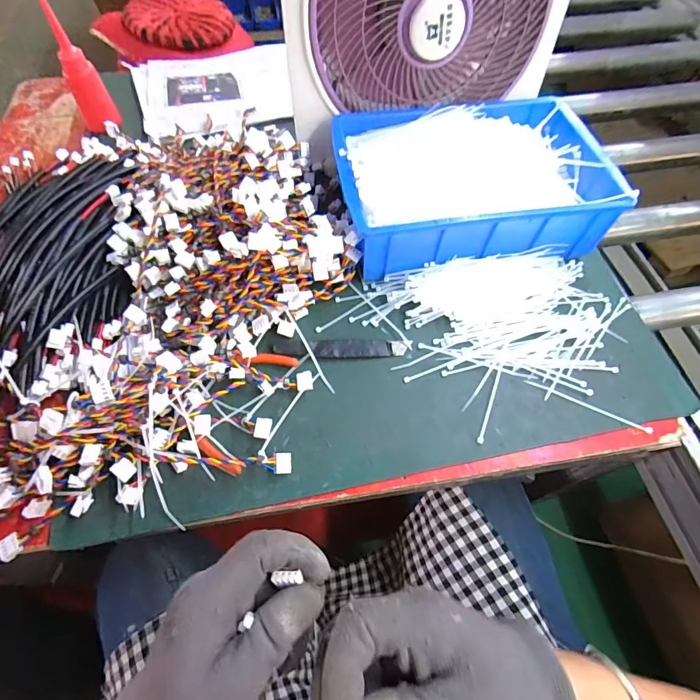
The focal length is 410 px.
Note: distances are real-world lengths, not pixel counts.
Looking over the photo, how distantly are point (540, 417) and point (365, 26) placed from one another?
45.1 centimetres

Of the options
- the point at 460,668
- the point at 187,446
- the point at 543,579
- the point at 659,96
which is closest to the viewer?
the point at 460,668

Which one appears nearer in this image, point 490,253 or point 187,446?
point 187,446

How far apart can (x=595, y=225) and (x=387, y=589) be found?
51.0cm

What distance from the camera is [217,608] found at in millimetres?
214

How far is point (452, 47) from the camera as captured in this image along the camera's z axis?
1.485 ft

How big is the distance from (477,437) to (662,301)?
1.073ft

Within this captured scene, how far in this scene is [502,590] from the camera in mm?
435

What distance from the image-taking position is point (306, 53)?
458 mm

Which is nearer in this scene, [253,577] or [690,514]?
[253,577]

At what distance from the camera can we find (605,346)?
1.436 feet

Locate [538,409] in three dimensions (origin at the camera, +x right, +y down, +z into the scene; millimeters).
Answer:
(183, 58, 404)

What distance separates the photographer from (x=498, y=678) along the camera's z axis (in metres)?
0.209

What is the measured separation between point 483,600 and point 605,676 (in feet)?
0.629

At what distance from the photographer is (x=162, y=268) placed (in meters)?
0.433

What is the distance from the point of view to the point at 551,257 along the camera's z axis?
469 millimetres

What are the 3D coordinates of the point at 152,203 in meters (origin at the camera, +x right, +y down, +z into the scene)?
(-0.218, -0.162, 0.447)

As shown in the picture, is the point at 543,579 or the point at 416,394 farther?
the point at 543,579

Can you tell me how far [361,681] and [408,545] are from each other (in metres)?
0.338

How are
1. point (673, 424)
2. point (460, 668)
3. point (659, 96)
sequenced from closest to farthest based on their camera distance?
point (460, 668) → point (673, 424) → point (659, 96)

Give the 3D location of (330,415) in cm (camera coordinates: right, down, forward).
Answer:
(-1.9, 6.3, 39.3)

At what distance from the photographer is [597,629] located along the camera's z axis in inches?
36.76

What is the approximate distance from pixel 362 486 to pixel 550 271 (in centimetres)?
32.5
